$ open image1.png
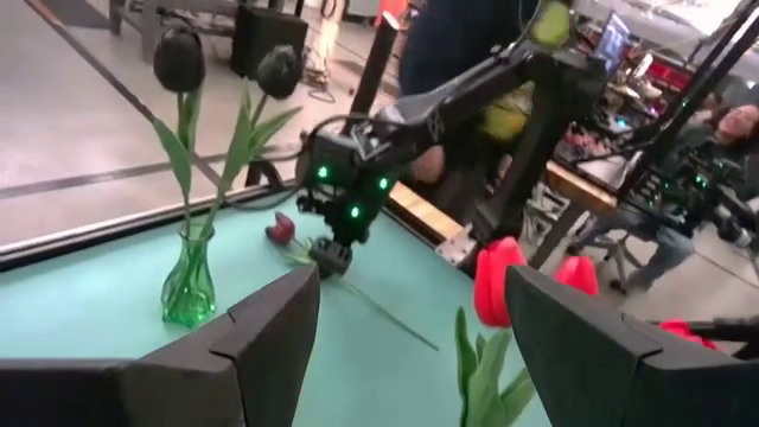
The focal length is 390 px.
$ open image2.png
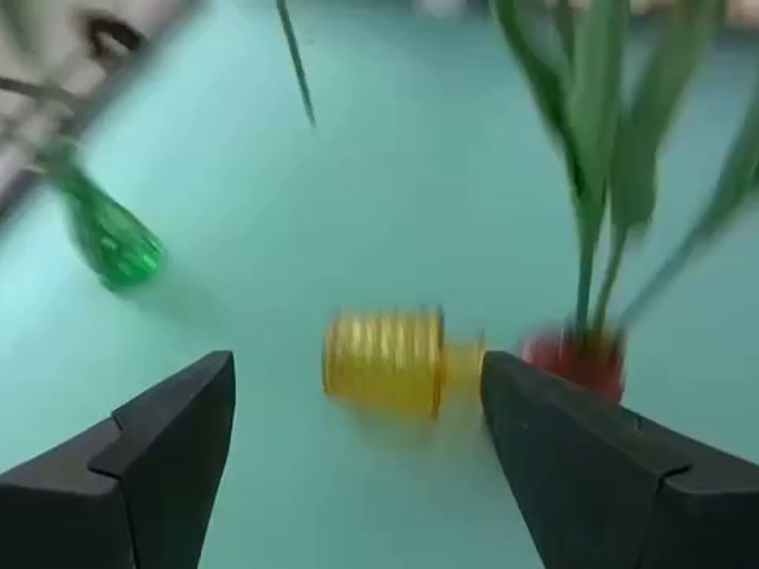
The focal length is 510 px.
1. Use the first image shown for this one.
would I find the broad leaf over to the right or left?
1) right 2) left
2
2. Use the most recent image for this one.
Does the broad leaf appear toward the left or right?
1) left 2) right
2
